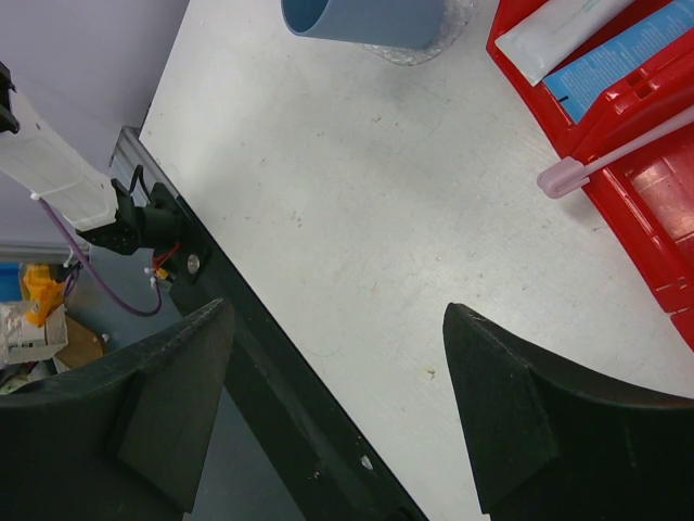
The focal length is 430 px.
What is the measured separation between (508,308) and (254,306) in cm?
32.6

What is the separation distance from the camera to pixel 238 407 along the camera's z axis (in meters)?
0.57

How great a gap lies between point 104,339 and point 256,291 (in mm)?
444

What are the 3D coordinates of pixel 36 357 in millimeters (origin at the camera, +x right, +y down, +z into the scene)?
(-639, 205, 875)

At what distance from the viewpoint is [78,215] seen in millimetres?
516

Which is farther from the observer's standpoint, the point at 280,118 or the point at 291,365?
the point at 280,118

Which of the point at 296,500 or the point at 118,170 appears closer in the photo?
the point at 296,500

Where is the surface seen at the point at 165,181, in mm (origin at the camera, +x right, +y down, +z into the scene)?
(-303, -130, 718)

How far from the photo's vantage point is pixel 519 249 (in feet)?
1.16

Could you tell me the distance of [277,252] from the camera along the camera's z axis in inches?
21.21

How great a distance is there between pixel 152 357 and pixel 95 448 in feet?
0.09

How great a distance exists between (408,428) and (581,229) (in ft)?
0.78

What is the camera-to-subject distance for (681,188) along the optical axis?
286 mm

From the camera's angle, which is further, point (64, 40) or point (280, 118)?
point (64, 40)

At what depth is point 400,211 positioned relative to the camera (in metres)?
0.43

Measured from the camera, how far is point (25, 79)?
684 mm

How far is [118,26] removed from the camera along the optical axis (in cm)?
71.7

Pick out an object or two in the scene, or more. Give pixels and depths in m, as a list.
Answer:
- bench [359,217]: 0.460 m
